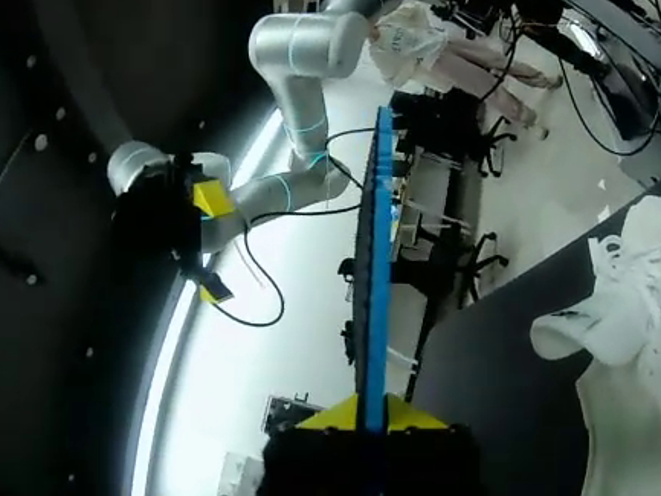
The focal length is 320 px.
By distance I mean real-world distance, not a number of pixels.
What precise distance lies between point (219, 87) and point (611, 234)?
4282mm

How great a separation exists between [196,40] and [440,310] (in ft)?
12.982

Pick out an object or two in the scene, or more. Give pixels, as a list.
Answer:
- shoe [652,379]
- insole [373,273]

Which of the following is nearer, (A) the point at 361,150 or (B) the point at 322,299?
(B) the point at 322,299

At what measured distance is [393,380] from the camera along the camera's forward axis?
3047 mm

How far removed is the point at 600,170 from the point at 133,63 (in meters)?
3.519

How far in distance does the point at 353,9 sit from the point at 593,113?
1673mm

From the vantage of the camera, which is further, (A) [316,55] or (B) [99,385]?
(B) [99,385]

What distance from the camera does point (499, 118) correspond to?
260.5 centimetres

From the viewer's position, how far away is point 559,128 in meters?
1.646

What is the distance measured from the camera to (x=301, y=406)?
2477 mm

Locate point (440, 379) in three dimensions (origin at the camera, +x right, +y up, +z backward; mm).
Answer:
(258, -310, -686)

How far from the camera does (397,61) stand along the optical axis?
77.31 inches

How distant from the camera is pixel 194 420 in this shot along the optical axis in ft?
8.871

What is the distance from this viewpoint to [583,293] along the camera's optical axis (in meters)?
0.295

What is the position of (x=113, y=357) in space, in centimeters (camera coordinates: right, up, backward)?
(-230.6, -105.0, -265.7)

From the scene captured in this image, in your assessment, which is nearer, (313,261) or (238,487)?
(238,487)

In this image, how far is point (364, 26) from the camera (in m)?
0.470
